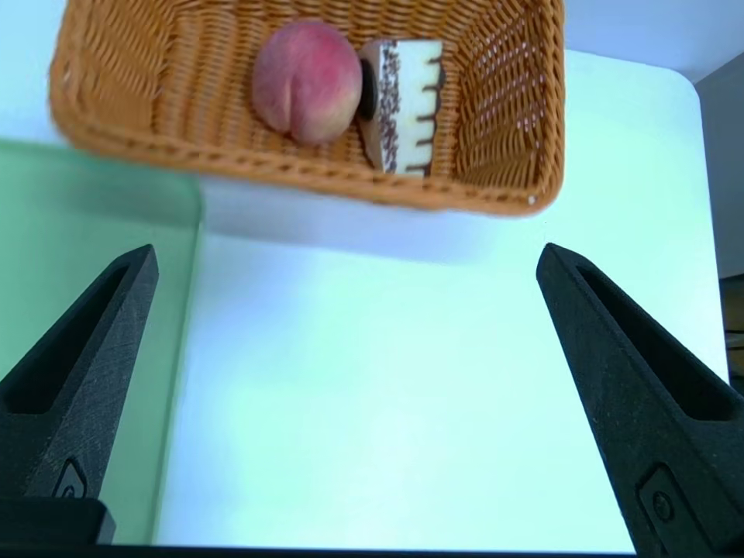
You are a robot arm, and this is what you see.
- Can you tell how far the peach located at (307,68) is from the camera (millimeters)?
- roughly 304 millimeters
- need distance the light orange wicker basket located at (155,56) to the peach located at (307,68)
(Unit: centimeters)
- roughly 12.5 centimeters
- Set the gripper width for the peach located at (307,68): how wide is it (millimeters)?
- roughly 71 millimeters
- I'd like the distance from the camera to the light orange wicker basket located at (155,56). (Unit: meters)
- roughly 0.358 meters
